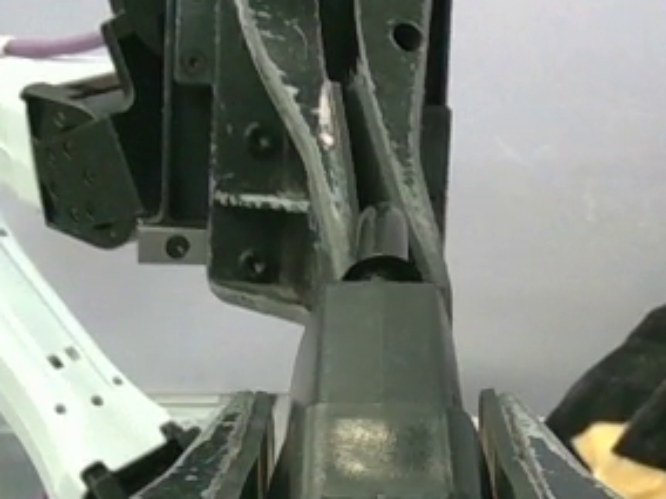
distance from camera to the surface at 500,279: 78.5 centimeters
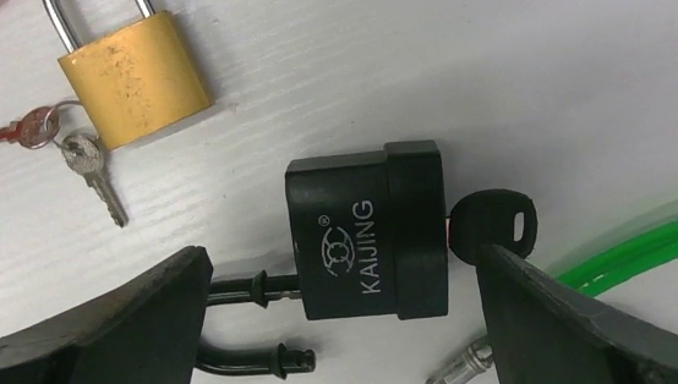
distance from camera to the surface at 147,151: 17.8 centimeters
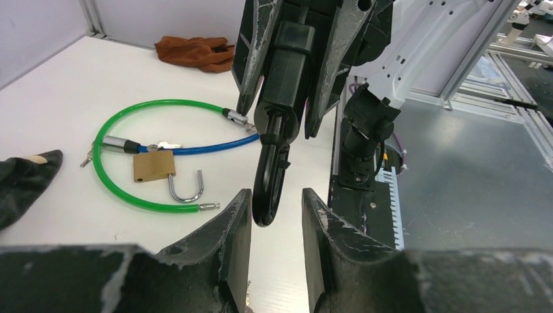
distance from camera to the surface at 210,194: 48.3 centimeters
